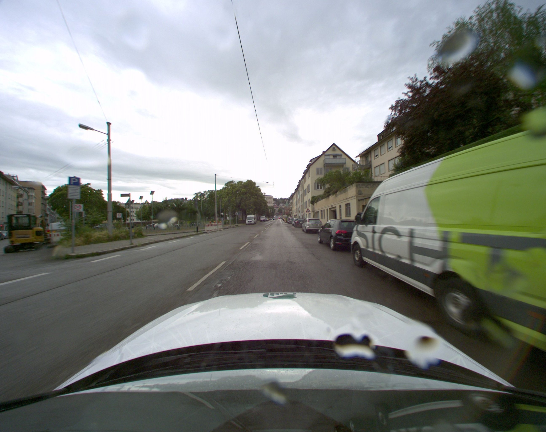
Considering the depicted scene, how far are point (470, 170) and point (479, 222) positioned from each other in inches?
27.0

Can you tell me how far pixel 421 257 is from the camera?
11.4ft

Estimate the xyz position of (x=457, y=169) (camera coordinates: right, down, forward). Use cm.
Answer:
(259, -63, 293)

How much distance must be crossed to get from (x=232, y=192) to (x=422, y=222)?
184 feet

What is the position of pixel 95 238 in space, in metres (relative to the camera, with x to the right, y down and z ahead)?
(-13.65, 1.77, 15.36)

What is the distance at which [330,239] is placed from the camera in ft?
33.1

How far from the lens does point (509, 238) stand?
217 centimetres

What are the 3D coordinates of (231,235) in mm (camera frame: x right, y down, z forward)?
(-4161, 1831, 18796)

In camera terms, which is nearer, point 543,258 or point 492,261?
point 543,258

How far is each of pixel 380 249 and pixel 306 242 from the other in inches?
292

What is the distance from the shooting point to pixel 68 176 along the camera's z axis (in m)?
9.79

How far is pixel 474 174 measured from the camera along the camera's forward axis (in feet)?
8.67

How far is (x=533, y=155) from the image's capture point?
2.05m

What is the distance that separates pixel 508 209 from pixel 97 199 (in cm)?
9307

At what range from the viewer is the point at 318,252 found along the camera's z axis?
885 cm

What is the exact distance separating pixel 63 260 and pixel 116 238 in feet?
31.5

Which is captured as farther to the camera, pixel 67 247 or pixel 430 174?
pixel 67 247

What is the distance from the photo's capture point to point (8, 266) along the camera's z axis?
8046mm

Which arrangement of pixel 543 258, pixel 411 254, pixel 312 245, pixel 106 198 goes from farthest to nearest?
pixel 106 198 → pixel 312 245 → pixel 411 254 → pixel 543 258

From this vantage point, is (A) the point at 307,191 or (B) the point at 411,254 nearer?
(B) the point at 411,254

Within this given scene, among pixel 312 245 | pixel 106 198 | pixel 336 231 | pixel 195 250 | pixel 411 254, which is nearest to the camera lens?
pixel 411 254

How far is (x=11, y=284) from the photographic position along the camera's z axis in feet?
17.7

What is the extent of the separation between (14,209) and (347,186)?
3787 inches
